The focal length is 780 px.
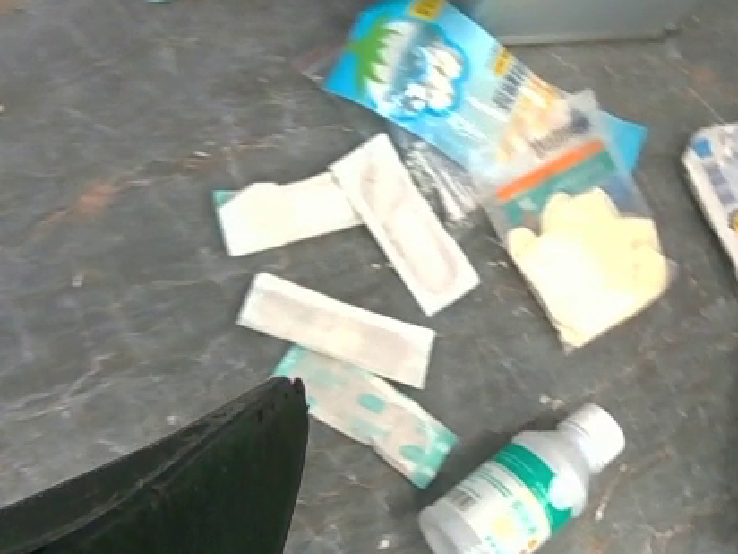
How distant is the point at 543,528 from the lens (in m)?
0.329

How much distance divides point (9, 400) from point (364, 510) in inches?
5.90

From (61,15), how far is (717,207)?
352mm

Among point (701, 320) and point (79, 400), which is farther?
point (701, 320)

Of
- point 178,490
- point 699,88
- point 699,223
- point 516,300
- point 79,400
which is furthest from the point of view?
point 699,88

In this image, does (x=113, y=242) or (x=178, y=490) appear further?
(x=113, y=242)

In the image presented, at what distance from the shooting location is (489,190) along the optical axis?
0.397m

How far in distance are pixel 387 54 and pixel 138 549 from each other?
336 millimetres

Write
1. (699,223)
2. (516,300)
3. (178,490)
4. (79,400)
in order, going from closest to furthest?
(178,490) < (79,400) < (516,300) < (699,223)

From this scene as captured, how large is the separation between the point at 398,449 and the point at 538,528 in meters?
0.074

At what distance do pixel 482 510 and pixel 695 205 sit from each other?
24.2 cm

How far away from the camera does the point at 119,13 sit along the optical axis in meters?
0.403

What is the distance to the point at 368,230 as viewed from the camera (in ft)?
1.302

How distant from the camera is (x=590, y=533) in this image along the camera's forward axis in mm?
374

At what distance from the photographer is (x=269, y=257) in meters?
0.383

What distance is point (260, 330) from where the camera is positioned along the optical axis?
364 mm

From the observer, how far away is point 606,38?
462mm

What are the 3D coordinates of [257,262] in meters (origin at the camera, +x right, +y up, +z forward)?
(-0.049, 0.007, 0.380)

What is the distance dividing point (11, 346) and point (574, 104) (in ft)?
0.966

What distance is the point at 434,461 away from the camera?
0.363 m

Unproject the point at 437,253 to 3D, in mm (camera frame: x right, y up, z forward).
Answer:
(36, 12, 389)

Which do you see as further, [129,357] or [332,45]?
[332,45]

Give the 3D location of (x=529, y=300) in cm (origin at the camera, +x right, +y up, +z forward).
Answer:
(8.5, -1.2, 40.4)
